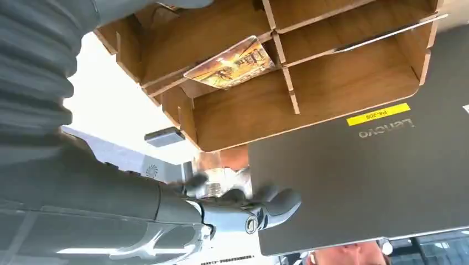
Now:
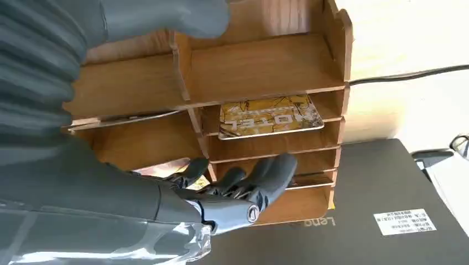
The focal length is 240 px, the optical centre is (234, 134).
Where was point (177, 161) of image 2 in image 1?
[237, 43]
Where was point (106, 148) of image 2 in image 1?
[155, 53]
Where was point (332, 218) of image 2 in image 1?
[409, 120]
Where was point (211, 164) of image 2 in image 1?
[278, 34]
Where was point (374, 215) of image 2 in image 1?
[464, 107]
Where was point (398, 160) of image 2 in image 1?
out of view
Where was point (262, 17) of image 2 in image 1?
out of view
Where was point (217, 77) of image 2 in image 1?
out of view
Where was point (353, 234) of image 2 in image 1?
[439, 131]
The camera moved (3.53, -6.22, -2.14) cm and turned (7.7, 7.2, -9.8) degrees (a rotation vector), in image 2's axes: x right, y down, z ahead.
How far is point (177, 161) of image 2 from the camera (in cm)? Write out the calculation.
Match in image 1: (237, 43)
Lens distortion: small
With the camera's turn undone = (237, 43) rotated by (-7.7, -7.2, 9.8) degrees = (220, 77)
Shift in y = 77 - 161 = -84 px
Pixels from centre = 77 - 134 = -57 px
Depth = (focal length * move down - pixels from centre * move ahead) / shift = (240 * (-6.22) - (-57) * (-2.14)) / (-84) = (-1492.8 - 121.98) / (-84) = -1614.78 / (-84) = 19.2 cm
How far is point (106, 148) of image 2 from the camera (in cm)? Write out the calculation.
Match in image 1: (155, 53)
Lens distortion: small
With the camera's turn undone = (155, 53) rotated by (-7.7, -7.2, 9.8) degrees = (137, 70)
Shift in y = 70 - 148 = -78 px
Pixels from centre = 70 - 134 = -64 px
Depth = (focal length * move down - pixels from centre * move ahead) / shift = (240 * (-6.22) - (-64) * (-2.14)) / (-78) = (-1492.8 - 136.96) / (-78) = -1629.76 / (-78) = 20.9 cm
